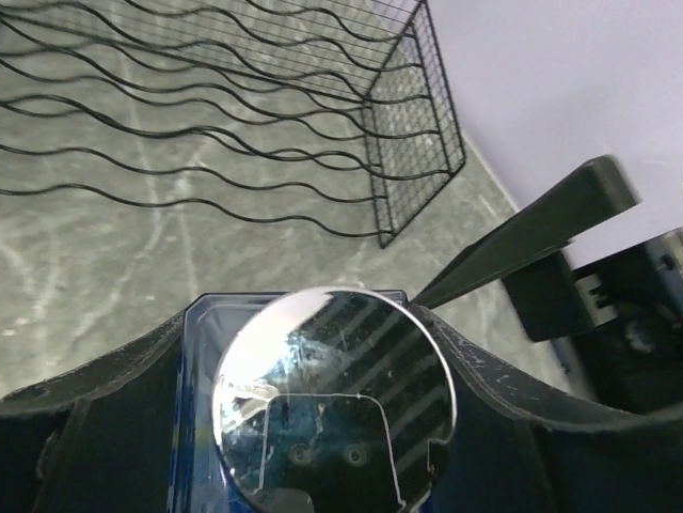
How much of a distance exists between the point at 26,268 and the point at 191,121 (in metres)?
0.199

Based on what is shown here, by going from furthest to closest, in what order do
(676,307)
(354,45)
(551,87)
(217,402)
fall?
(354,45) > (551,87) > (676,307) > (217,402)

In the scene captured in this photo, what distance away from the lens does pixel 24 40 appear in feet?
1.344

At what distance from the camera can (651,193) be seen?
512 millimetres

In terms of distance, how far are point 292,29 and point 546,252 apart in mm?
490

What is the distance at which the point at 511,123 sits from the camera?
60.6cm

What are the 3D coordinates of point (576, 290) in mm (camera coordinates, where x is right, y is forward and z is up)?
(105, 205, -15)

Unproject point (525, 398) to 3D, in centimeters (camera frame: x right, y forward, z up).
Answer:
(3.1, 7.7, -2.4)

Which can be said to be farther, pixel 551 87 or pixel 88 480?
pixel 551 87

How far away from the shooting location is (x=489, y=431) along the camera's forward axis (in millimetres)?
76

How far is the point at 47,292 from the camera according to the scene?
13.00 inches

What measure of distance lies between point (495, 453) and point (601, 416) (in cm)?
1.8

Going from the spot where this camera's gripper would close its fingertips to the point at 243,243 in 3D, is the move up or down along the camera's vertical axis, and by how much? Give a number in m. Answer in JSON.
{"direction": "up", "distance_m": 0.030}

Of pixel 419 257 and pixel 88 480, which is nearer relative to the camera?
pixel 88 480

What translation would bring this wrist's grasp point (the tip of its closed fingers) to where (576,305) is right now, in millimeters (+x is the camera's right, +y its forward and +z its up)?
(113, 57, -3)

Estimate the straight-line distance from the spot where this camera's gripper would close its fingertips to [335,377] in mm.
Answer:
38

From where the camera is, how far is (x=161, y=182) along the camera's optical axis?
1.328 ft

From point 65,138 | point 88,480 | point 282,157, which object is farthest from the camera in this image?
point 282,157

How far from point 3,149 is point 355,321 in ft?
1.232

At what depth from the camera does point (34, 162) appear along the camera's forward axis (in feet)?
1.203

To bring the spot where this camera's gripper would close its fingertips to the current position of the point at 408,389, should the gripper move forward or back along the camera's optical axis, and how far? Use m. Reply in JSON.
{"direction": "back", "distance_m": 0.041}

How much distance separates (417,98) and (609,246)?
0.301 metres

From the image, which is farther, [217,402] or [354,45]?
[354,45]

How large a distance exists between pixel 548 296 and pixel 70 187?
341 millimetres

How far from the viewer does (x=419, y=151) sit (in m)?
0.562

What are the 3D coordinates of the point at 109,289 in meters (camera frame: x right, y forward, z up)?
(-0.177, 0.349, -0.025)

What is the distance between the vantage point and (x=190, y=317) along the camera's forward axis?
0.403 ft
